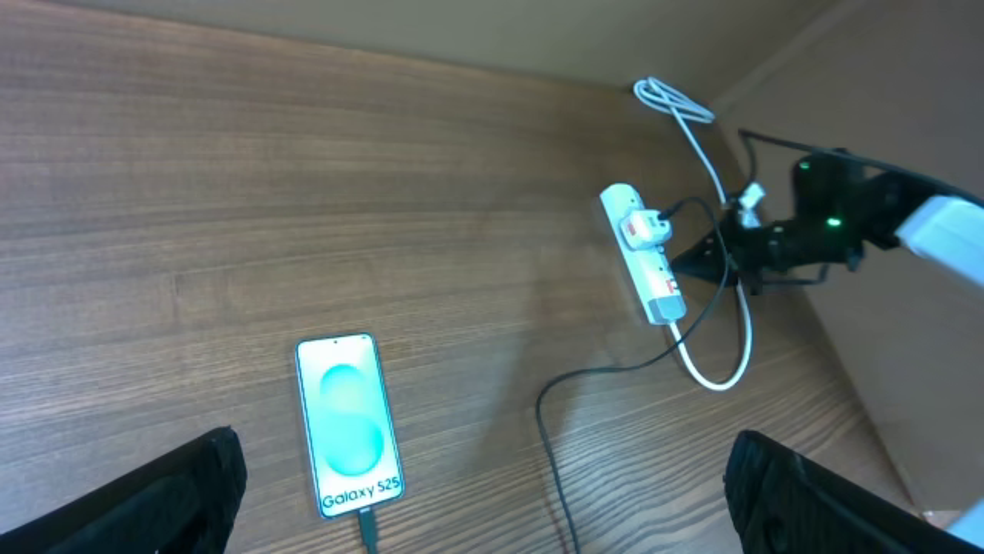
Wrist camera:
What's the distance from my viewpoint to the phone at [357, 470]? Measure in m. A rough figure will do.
~0.41 meters
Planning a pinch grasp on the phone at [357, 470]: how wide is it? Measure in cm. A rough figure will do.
~7 centimeters
